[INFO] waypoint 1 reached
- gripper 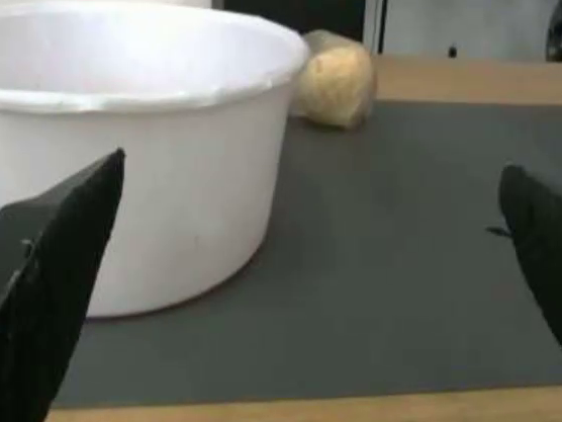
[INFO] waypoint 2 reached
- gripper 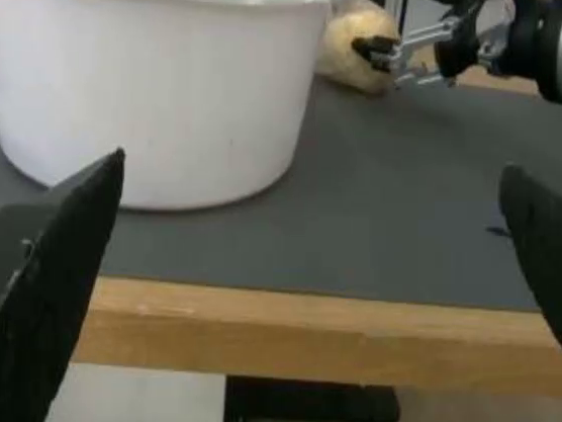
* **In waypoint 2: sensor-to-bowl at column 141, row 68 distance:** 224 mm
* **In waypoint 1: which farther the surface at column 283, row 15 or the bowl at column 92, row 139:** the surface at column 283, row 15
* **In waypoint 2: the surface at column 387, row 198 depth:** 325 mm
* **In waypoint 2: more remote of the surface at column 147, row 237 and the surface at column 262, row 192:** the surface at column 262, row 192
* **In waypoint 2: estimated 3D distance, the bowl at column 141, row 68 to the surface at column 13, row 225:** 142 mm
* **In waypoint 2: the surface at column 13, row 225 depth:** 93 mm
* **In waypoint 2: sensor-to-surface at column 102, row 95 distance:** 230 mm
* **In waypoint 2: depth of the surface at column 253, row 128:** 265 mm
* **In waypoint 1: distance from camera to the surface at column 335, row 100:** 473 mm
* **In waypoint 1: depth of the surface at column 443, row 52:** 3193 mm
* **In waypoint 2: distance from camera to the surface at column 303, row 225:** 285 mm
